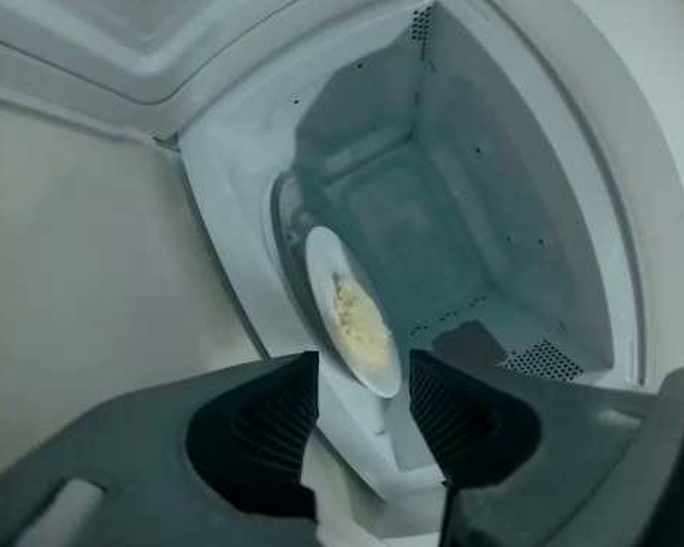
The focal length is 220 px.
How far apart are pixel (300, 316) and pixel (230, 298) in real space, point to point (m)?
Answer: 0.054m
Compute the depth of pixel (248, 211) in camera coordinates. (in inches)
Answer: 5.3in
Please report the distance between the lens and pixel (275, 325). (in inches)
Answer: 5.3in
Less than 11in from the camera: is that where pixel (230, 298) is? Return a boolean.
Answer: true
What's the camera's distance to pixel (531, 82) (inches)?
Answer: 2.9in
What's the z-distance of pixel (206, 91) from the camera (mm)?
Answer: 106mm
